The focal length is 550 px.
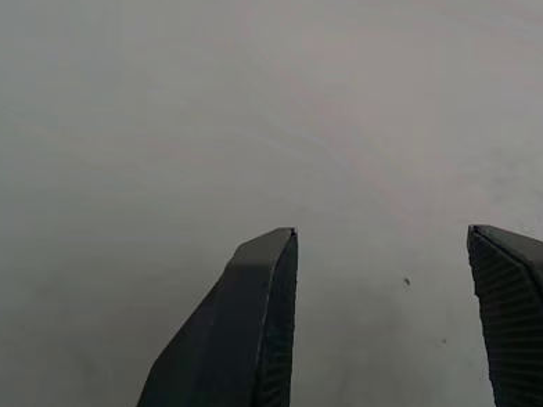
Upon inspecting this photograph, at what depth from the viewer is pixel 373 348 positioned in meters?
0.109

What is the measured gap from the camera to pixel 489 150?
188 mm

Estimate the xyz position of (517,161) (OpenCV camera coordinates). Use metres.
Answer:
(0.087, -0.015, 0.186)

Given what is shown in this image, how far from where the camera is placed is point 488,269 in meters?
0.089

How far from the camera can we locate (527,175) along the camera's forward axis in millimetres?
181

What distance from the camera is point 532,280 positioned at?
0.233 ft

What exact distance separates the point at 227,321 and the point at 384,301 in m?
0.059

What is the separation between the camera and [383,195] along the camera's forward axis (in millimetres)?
163

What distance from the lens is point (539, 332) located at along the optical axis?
0.066m

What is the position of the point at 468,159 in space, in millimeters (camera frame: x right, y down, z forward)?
(68, -15, 182)

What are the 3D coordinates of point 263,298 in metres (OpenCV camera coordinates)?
(-0.001, 0.013, 0.074)

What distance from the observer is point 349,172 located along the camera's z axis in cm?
16.7

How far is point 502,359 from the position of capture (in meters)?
0.081

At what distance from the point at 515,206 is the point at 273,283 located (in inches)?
4.73
